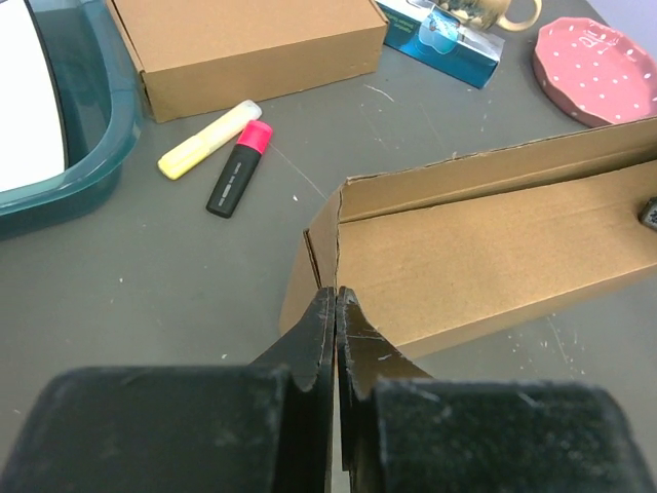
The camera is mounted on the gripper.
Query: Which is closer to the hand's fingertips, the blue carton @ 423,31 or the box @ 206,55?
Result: box
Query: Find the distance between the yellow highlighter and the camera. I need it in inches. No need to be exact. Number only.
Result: 15
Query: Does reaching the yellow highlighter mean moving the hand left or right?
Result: left
